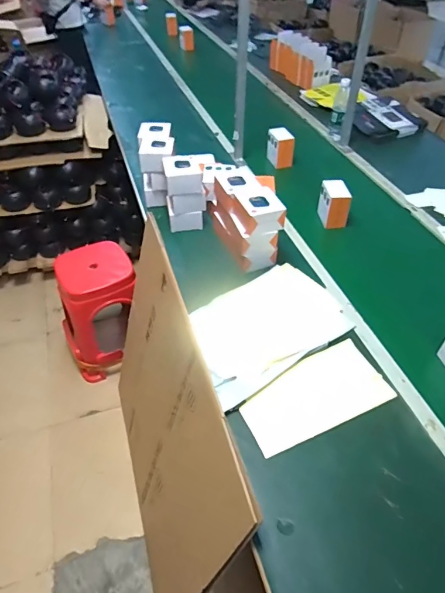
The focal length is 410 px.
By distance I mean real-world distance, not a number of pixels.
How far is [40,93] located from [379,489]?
187.8 cm

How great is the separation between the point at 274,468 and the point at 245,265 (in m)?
0.523

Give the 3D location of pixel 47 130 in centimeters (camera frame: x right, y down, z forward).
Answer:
(-74.0, -70.3, 174.5)

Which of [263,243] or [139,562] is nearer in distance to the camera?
[263,243]

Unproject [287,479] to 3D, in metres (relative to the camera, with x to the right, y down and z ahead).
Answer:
(0.114, 0.323, 0.730)

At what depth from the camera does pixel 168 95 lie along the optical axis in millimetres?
1916

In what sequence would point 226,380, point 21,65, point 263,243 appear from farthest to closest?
point 21,65, point 263,243, point 226,380

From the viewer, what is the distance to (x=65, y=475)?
1.444 metres

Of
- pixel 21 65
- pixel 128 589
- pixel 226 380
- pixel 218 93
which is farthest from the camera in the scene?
pixel 218 93

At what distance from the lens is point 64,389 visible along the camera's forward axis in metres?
1.678

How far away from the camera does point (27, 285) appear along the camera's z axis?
79.93 inches

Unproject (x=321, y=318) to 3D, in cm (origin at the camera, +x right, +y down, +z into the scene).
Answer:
(23.8, 5.3, 99.2)

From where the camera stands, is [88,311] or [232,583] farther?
[88,311]

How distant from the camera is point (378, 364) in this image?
923mm

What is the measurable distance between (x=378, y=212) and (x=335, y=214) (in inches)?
9.03

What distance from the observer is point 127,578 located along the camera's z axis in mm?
1212

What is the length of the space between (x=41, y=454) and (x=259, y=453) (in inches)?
42.01

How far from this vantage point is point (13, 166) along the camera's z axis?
1752mm

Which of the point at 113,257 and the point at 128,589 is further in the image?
the point at 113,257

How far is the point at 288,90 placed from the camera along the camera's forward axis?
79.12 inches

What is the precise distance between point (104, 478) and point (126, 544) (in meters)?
0.249

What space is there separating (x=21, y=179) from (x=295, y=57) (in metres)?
1.398

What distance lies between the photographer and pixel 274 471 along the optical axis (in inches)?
29.29
